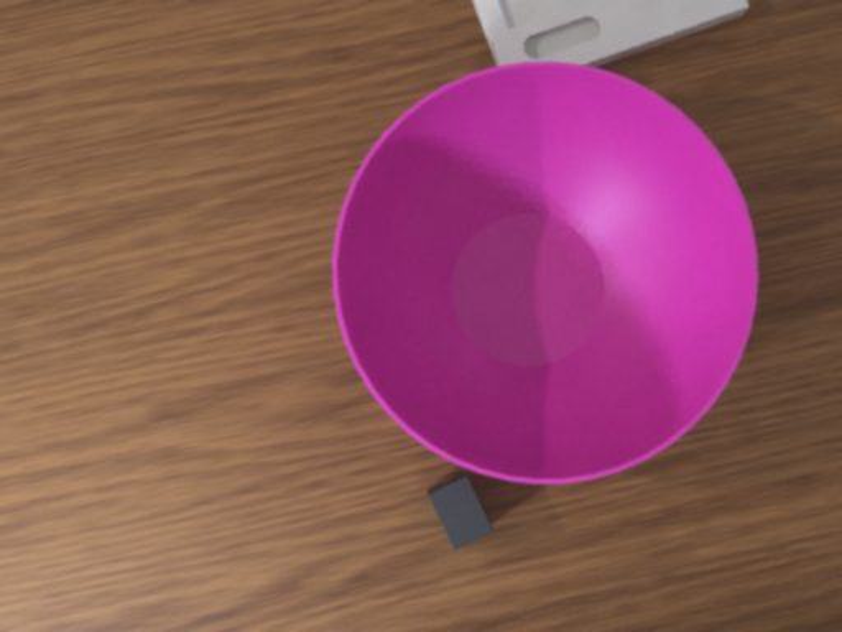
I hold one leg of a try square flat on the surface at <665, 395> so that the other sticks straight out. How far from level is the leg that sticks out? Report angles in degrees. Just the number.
30
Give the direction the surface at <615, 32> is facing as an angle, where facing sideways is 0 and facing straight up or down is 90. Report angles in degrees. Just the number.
90
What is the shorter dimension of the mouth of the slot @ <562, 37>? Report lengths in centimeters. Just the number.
1.7
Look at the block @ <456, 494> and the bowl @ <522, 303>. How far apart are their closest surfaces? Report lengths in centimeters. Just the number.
2.3
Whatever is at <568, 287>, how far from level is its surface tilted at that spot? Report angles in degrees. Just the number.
0
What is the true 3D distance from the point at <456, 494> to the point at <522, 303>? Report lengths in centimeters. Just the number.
14.2
